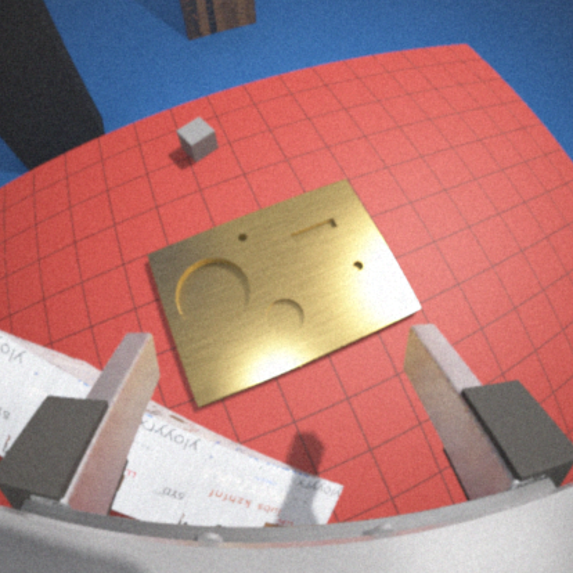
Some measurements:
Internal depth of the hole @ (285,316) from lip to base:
0.5 cm
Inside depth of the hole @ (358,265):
0.6 cm
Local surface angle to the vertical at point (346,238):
90 degrees
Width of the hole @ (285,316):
2.4 cm
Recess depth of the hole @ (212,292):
0.8 cm
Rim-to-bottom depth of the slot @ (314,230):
0.4 cm
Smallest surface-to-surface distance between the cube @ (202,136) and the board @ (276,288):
6.8 cm
